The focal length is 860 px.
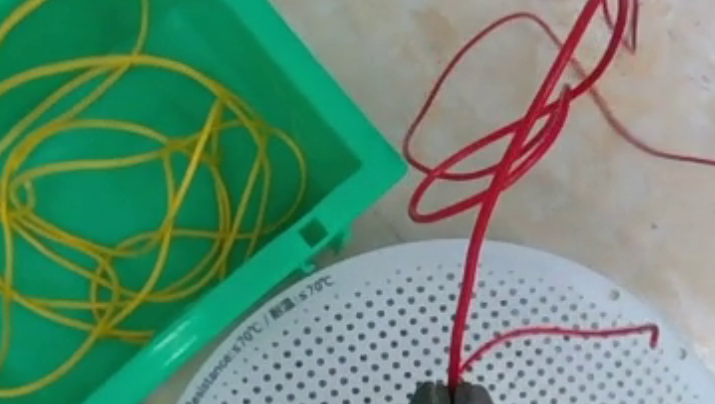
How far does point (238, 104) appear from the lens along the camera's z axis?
0.309 meters

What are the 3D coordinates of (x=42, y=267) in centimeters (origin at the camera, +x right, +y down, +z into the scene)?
(-11.1, 2.4, 32.0)

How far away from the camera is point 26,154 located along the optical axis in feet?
1.030

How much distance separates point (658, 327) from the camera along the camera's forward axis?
10.60 inches

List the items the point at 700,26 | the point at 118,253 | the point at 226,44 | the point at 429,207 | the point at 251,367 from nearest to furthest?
the point at 251,367
the point at 226,44
the point at 118,253
the point at 429,207
the point at 700,26

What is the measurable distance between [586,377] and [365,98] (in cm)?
14.3

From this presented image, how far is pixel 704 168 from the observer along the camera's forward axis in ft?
1.153

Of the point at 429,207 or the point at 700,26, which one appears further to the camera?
the point at 700,26

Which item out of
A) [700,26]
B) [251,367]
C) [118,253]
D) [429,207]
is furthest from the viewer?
[700,26]

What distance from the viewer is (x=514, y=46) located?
35.4 cm

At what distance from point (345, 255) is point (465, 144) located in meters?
0.066

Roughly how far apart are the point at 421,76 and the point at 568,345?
0.434 ft

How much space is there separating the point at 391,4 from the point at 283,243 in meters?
0.139

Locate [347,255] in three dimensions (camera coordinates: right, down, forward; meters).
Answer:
(-0.003, 0.021, 0.333)

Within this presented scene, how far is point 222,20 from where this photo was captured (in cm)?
27.7

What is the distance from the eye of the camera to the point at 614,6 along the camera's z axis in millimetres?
359

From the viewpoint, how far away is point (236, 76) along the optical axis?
0.303 meters

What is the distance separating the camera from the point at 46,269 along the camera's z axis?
320 mm

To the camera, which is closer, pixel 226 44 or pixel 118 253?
pixel 226 44

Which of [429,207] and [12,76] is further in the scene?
[429,207]

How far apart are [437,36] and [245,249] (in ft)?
0.376

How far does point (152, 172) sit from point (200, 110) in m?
0.029

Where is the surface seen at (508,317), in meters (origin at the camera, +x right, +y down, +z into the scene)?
(0.048, 0.036, 0.267)
